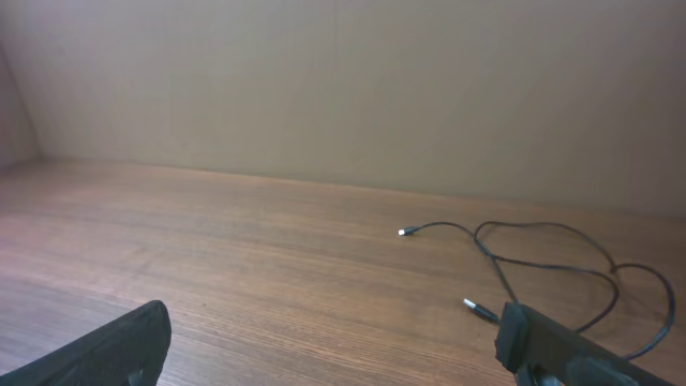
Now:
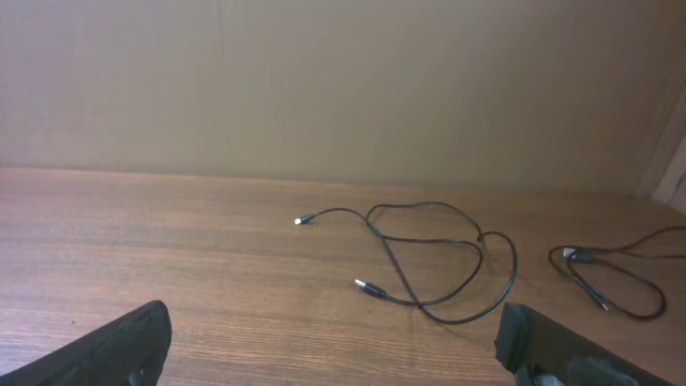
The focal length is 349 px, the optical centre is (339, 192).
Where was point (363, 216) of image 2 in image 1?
[471, 232]
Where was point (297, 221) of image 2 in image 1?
[401, 232]
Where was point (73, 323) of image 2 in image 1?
[204, 305]
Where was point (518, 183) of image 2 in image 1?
[663, 209]
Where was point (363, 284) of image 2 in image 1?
[473, 305]
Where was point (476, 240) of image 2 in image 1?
[608, 272]
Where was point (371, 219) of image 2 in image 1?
[479, 236]
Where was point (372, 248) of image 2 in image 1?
[480, 267]
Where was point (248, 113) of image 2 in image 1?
[355, 123]
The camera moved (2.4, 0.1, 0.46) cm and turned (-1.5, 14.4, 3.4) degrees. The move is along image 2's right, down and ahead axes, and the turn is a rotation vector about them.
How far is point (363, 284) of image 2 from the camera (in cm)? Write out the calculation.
Match in image 1: (473, 305)
Lens distortion: small
Without the rotation = (473, 305) rotated by (1.5, -14.4, -3.4) degrees = (384, 283)
Parallax in x = 384 - 363 = 21 px
Pixels from centre = 384 - 339 = 45 px
Depth = (focal length * move right - pixels from centre * move ahead) / parallax = (349 * 2.4 - 45 * 0.46) / 21 = (837.6 - 20.7) / 21 = 816.9 / 21 = 38.9 cm
